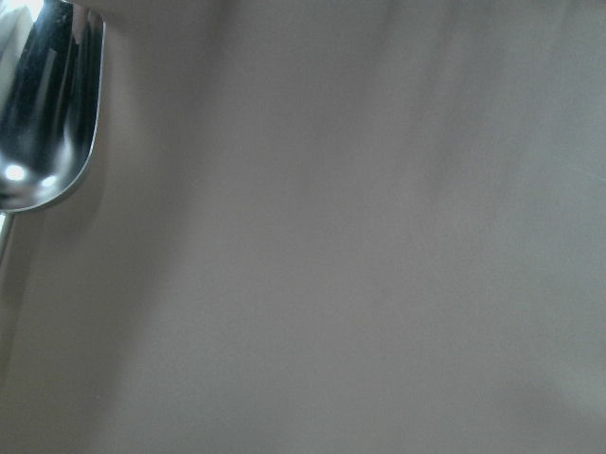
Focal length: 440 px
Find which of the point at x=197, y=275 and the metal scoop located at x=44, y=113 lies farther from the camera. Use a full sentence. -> Of the point at x=197, y=275 and the metal scoop located at x=44, y=113, the one with the larger depth is the point at x=197, y=275.
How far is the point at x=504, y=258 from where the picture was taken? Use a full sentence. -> Looking through the camera, the point at x=504, y=258 is about 34.0 cm away.
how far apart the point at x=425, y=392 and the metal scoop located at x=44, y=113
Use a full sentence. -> The straight-line distance between the point at x=425, y=392 and the metal scoop located at x=44, y=113 is 33.7 cm.
